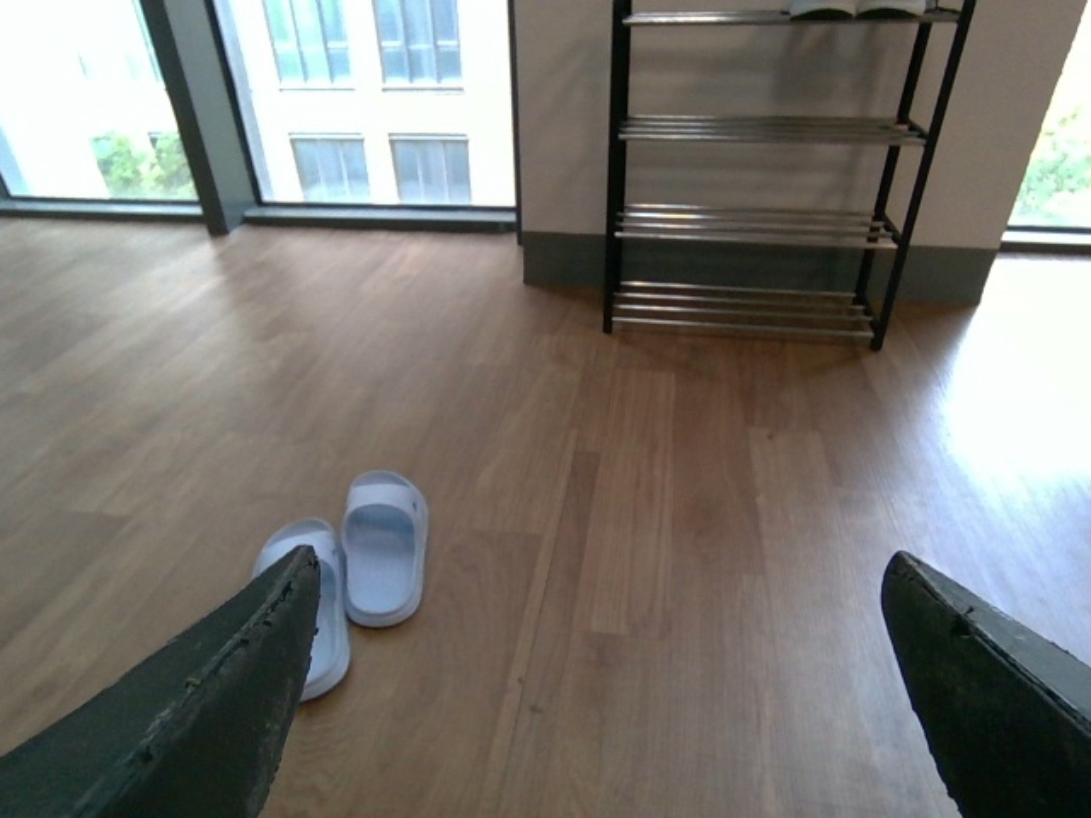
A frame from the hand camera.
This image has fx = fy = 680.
Q1. Measure the width of the pale blue moulded slide sandal @ (384,527) from the image. Tell me briefly.
A1. I'd say 9.3 centimetres.

Q2. Let me know the depth of the pale blue moulded slide sandal @ (384,527). Tell me briefly.
A2. Looks like 81.7 centimetres.

